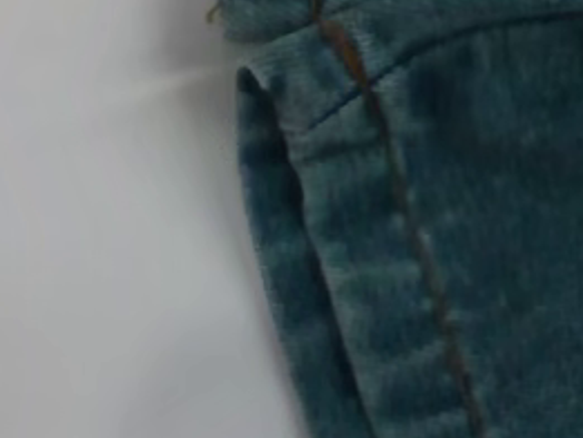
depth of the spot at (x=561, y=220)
Around 225 mm.

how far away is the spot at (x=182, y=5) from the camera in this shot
Around 247 mm.

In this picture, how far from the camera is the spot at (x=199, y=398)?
Around 230 mm.

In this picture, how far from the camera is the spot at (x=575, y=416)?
Around 220 mm.

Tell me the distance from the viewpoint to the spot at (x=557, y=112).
Around 223 mm.

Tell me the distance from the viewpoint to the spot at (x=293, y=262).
Around 230 mm.

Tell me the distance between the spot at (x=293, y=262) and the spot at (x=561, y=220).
Around 46 mm.

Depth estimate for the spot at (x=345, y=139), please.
Around 222 mm.

